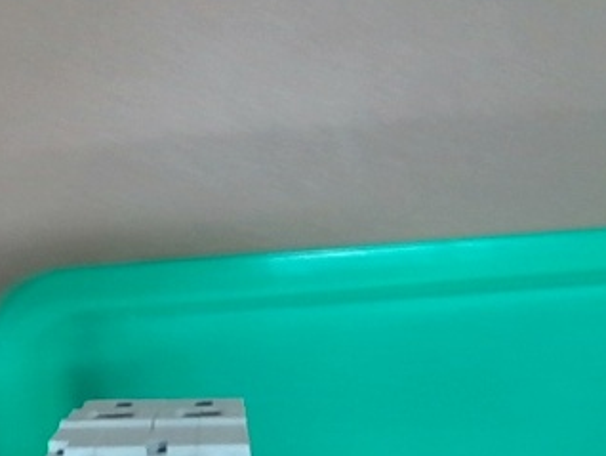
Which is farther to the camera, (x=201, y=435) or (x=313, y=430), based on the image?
(x=313, y=430)

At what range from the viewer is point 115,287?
248 mm

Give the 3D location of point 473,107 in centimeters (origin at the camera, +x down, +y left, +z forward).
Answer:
(-4.2, -6.1, 28.3)

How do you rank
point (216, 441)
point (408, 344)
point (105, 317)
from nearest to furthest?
point (216, 441)
point (105, 317)
point (408, 344)

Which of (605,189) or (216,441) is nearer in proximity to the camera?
(216,441)

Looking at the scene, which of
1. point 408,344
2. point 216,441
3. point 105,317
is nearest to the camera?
point 216,441

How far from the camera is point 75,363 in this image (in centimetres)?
26.6

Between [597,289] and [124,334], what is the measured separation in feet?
0.588

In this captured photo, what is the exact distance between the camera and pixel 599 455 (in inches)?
11.75

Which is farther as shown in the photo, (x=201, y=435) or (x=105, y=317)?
(x=105, y=317)

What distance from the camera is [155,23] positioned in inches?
10.39

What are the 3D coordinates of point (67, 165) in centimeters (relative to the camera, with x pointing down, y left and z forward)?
(-2.3, 8.5, 26.2)

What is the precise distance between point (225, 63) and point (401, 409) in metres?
0.145

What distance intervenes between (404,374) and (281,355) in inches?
1.90

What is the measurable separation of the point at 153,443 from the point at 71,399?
6.15 inches

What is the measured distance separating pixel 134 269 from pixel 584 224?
168mm

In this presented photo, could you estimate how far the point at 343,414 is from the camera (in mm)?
282

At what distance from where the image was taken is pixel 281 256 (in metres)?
0.256

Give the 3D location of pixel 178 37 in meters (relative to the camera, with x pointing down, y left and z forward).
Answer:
(-0.067, 0.044, 0.266)

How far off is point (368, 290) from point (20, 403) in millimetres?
132

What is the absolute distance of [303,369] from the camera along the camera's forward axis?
0.915 ft

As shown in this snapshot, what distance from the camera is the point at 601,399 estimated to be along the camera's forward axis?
0.297m

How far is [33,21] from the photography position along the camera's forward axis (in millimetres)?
257
